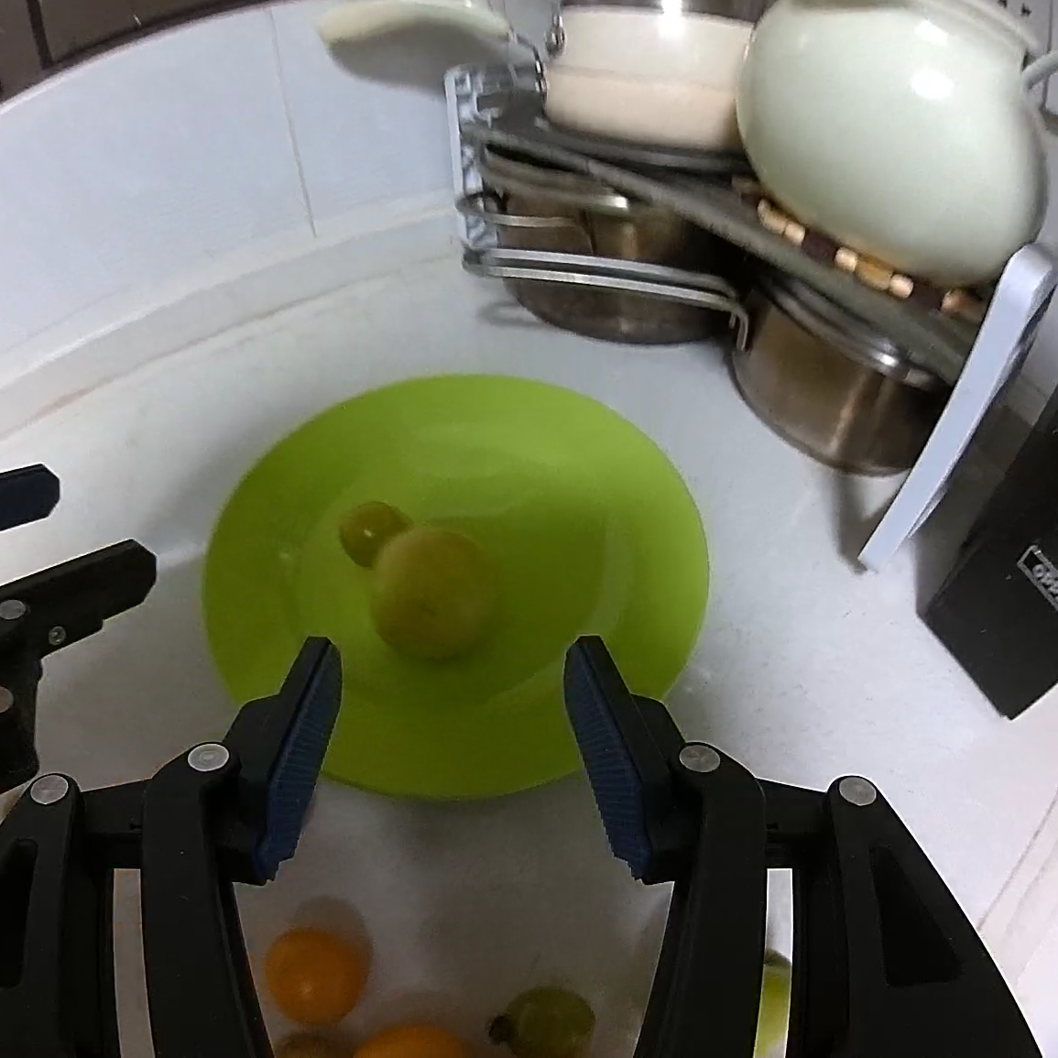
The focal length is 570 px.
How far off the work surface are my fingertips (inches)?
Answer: 3.4 inches
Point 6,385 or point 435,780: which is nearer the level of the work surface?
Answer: point 435,780
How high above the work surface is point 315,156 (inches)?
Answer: 4.5 inches
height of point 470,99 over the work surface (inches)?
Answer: 5.7 inches
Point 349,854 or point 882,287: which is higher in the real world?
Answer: point 882,287
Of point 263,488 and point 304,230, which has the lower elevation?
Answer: point 263,488
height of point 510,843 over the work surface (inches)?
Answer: 0.0 inches
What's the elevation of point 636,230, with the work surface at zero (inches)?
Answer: 3.4 inches
